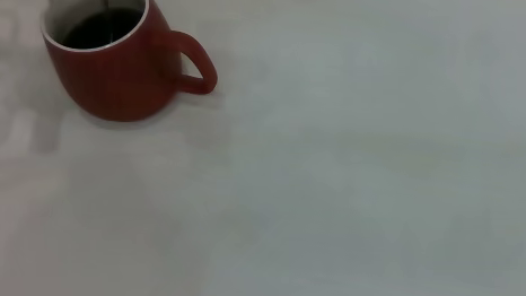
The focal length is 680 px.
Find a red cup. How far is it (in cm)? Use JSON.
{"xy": [124, 79], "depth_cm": 52.9}
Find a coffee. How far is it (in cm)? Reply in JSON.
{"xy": [108, 25], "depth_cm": 55.4}
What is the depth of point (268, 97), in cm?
58.9
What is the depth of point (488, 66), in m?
0.609
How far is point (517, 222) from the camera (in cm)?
53.3
